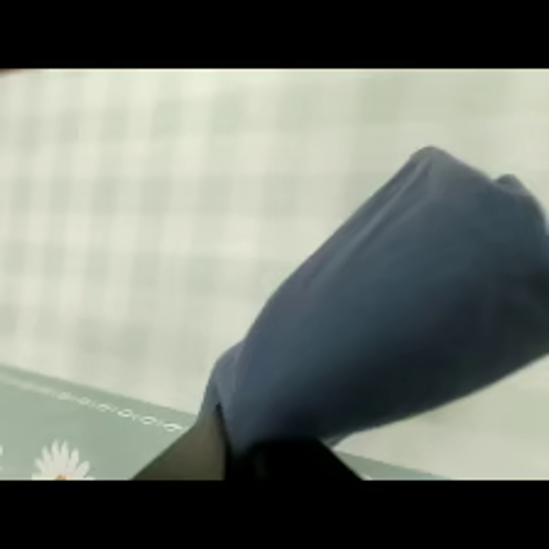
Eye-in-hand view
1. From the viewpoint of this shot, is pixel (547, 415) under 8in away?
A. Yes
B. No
B.
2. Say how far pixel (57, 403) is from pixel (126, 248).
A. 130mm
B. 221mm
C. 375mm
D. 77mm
B.
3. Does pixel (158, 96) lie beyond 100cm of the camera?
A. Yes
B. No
B.
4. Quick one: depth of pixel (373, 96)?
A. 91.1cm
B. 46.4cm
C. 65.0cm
B.
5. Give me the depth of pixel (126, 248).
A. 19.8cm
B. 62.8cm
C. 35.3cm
B.
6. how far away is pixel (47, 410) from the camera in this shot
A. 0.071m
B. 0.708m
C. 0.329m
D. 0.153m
B.
